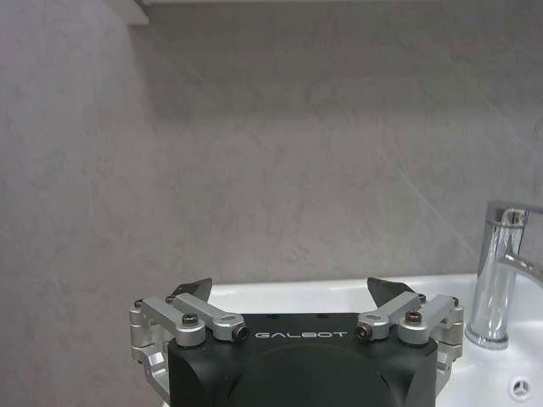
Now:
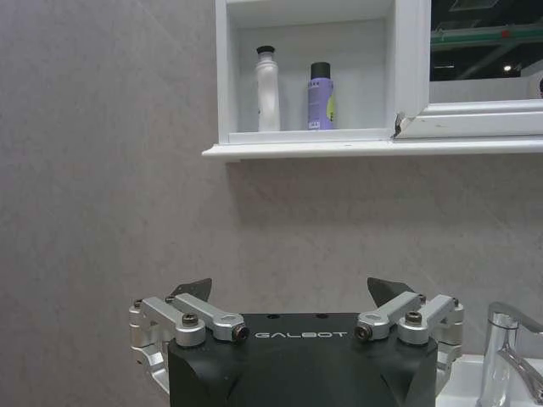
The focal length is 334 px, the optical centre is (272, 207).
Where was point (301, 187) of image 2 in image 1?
[243, 63]
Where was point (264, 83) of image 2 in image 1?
out of view
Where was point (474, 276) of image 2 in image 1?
[462, 178]
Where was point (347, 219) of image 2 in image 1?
[306, 107]
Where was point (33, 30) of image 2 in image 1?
out of view
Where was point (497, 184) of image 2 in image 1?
[492, 56]
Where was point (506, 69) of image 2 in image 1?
out of view
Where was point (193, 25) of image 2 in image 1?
out of view
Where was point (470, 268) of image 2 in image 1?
[458, 167]
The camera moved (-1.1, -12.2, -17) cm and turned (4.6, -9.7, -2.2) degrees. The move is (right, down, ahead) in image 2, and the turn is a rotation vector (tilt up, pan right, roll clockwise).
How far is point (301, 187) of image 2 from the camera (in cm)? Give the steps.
Same point in image 1: (243, 63)
Lens distortion: small
With the camera's turn undone = (243, 63) rotated by (-4.6, 9.7, 2.2) degrees = (305, 94)
Shift in y = 94 − 187 = -93 px
Pixels from centre = 94 − 207 = -113 px
Depth = (focal length × move down − pixels from centre × move ahead) ÷ shift = (334 × (-12.2) − (-113) × (-17)) ÷ (-93) = (-4074.8 − 1921) ÷ (-93) = -5995.8 ÷ (-93) = 64.5 cm
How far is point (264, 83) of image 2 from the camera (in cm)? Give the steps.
Same point in image 1: out of view, so can't triangulate
Depth by eye ≈ 56.3 cm
